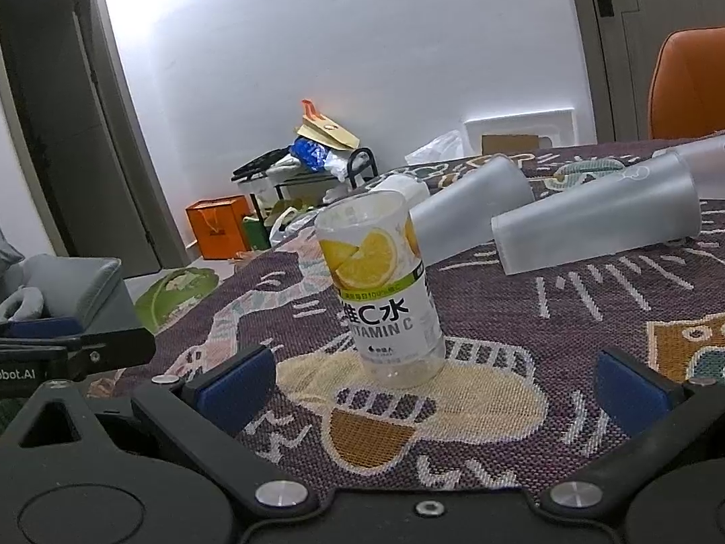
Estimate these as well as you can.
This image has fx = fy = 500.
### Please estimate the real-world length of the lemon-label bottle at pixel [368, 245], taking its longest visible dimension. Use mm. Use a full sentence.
The object referred to as the lemon-label bottle at pixel [368, 245] is roughly 137 mm long.

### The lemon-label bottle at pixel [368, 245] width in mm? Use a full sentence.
To grasp the lemon-label bottle at pixel [368, 245], the gripper must open about 56 mm.

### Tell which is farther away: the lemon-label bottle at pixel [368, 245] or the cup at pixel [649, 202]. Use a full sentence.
Looking at the lemon-label bottle at pixel [368, 245] and the cup at pixel [649, 202], the one further back is the cup.

